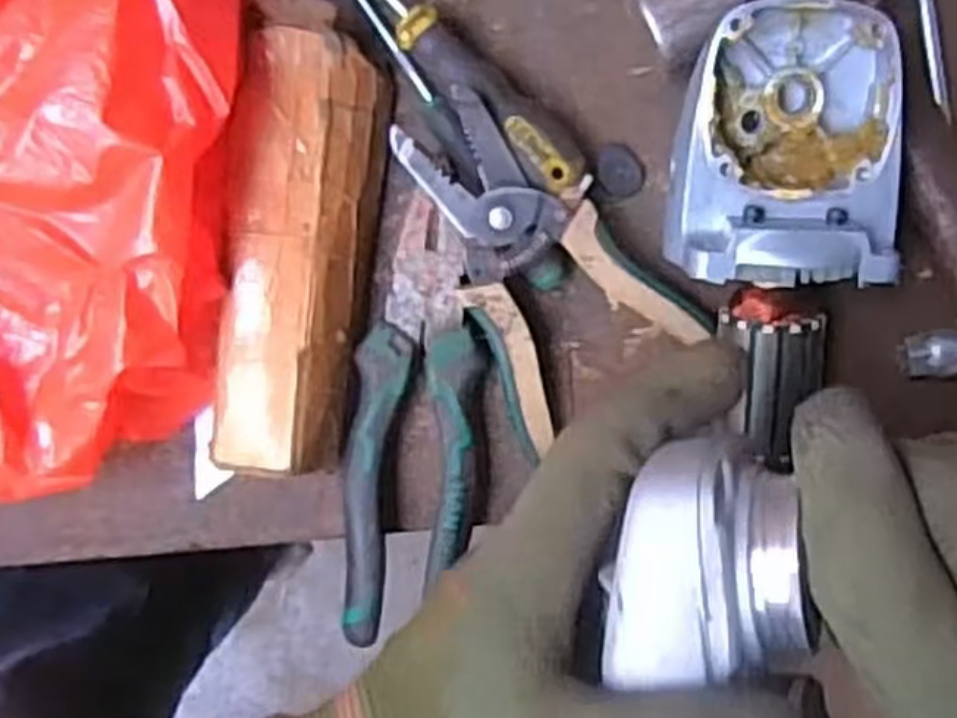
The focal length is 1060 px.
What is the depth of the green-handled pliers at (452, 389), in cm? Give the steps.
Edge pixels: (399, 235), (379, 632)
Real size parallel to the image plane ≈ 16.1 cm
Apparent size = √((399 − 379)² + (632 − 235)²) = 398 px
Depth = focal length × real size / apparent size = 1060 × 16.1 / 398 = 42.9 cm
